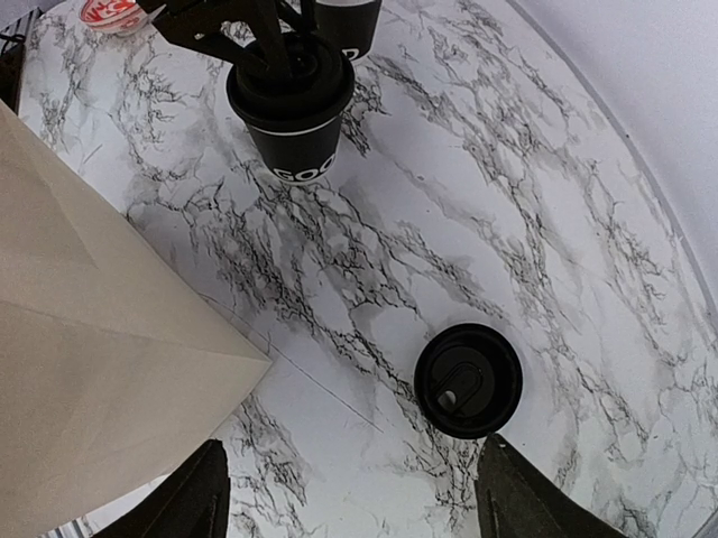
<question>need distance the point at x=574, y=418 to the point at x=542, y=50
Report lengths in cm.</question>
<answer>Approximately 44.4 cm.</answer>
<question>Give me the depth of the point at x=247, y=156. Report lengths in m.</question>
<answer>0.347 m from the camera.</answer>
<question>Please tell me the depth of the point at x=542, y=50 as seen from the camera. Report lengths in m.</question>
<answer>It's about 0.415 m away.</answer>
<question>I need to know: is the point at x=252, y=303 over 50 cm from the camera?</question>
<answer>No.</answer>
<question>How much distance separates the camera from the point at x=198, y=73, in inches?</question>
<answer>The point at x=198, y=73 sits about 14.9 in away.</answer>
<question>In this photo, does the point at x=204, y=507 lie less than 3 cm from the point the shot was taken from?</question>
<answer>No.</answer>
